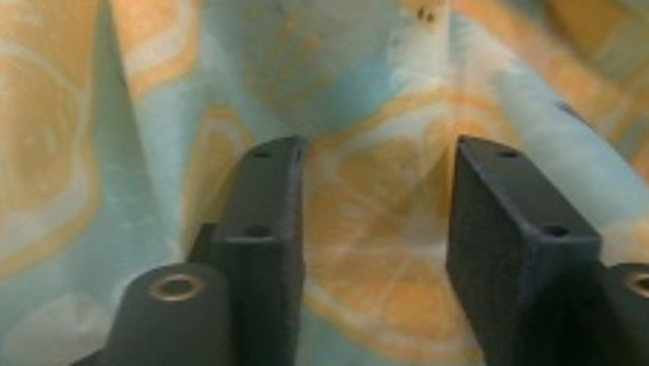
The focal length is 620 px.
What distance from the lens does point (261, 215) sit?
0.282 ft

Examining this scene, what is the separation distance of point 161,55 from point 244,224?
3.4 cm

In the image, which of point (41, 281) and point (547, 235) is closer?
point (547, 235)

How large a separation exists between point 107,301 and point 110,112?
0.038 m

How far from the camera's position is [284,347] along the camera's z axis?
0.083 metres

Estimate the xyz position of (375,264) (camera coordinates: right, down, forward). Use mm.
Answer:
(10, 16, 124)

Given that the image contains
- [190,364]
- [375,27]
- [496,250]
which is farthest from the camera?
[375,27]

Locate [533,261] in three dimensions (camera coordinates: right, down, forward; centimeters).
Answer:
(2.7, 1.0, 7.9)

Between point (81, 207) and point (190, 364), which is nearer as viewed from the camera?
point (190, 364)

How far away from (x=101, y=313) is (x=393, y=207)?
0.191 ft

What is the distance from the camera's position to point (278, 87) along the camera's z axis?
11.7 centimetres

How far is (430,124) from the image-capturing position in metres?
0.125

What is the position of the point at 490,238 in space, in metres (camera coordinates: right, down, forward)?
(0.025, 0.008, 0.092)

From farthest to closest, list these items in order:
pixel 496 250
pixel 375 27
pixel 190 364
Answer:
pixel 375 27
pixel 496 250
pixel 190 364

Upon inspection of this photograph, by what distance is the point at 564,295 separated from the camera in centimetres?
8.0

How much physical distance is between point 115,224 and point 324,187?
0.132 feet

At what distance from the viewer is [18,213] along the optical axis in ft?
0.329

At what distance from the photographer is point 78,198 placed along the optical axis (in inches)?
4.09

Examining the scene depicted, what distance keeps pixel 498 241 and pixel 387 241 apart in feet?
0.136

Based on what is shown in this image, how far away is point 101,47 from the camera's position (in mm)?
119

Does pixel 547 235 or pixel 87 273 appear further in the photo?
pixel 87 273

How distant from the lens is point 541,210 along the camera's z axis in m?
0.085

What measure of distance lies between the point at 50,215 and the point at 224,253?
3.9cm
